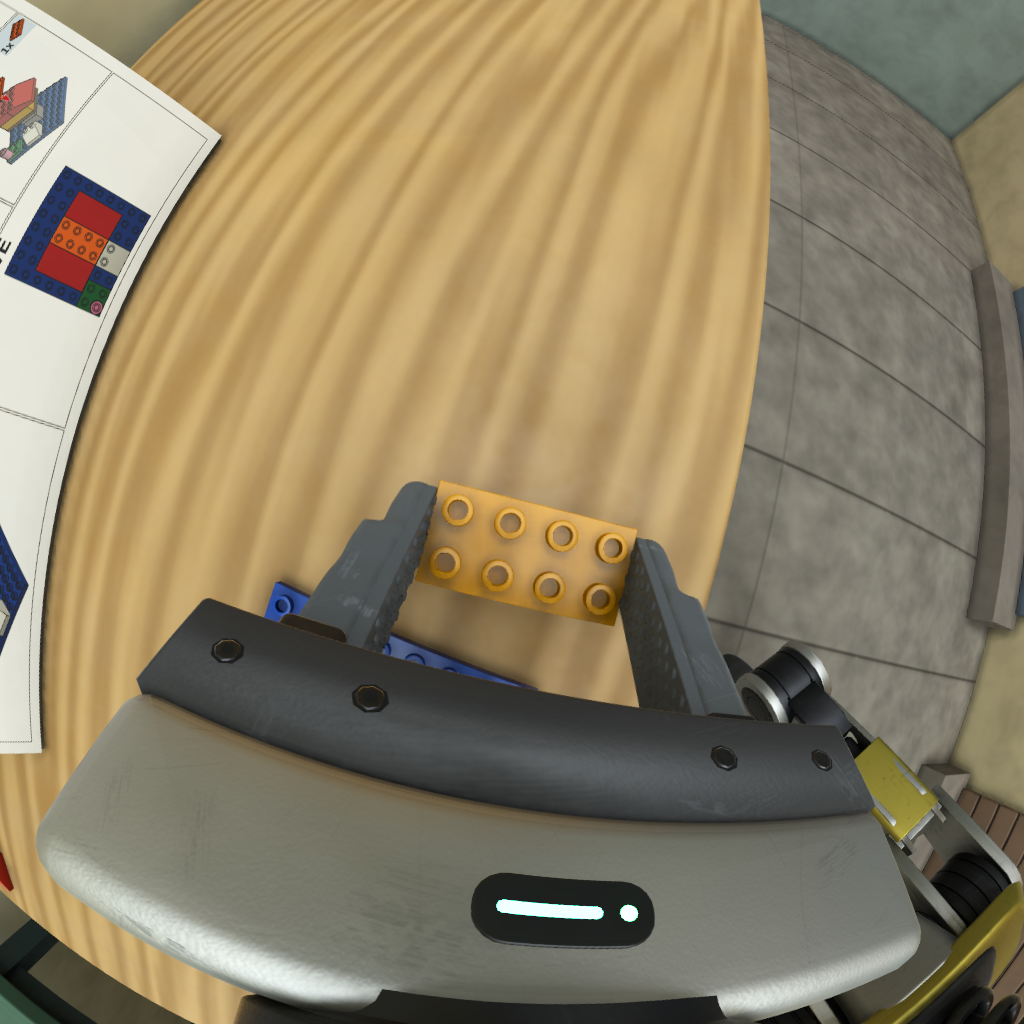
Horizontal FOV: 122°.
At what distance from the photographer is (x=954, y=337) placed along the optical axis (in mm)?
1102

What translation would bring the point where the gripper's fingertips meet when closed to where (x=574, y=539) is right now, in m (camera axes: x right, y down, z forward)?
(0.013, 0.000, -0.010)

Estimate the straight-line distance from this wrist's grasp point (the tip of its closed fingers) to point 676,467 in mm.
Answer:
102

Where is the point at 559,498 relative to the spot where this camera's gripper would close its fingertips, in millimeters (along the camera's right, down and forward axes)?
(15, -14, 61)

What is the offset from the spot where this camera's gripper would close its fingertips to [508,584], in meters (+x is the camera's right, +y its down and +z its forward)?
(-0.007, 0.013, -0.012)

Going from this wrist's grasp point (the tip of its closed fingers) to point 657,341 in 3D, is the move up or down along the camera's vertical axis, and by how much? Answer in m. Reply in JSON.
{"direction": "up", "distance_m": 0.093}

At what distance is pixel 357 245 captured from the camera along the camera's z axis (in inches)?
8.37

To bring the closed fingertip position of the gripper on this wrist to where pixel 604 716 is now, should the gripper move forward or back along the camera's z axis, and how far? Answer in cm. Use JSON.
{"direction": "back", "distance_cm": 9.0}

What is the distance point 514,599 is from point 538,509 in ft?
0.09

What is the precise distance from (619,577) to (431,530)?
0.06m

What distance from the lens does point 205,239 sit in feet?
0.68

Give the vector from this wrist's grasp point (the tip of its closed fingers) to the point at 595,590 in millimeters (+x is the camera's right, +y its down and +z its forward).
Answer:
(19, 15, -11)

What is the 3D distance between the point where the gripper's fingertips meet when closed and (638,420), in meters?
0.10

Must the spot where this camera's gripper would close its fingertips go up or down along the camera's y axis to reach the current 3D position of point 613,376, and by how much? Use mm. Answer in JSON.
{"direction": "up", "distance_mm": 73}

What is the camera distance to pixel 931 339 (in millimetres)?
1087

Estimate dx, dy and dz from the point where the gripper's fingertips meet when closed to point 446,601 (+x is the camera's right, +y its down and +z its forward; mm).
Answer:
(-35, 31, 55)

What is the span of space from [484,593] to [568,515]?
0.04m

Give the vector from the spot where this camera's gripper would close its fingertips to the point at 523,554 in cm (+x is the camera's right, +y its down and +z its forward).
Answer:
(-0.2, 0.4, -0.7)

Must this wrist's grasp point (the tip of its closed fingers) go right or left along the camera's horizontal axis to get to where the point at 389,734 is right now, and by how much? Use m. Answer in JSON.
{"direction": "left", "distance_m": 0.021}

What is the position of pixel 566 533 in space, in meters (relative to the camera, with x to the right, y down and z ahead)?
(0.017, 0.007, 0.146)
